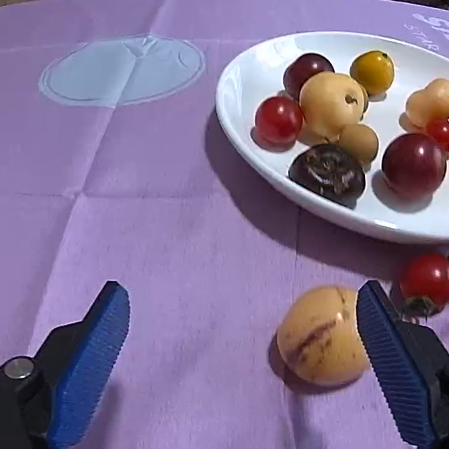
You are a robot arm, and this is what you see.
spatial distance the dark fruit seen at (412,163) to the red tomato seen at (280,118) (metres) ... 0.088
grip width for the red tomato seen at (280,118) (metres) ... 0.030
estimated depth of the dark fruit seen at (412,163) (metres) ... 0.220
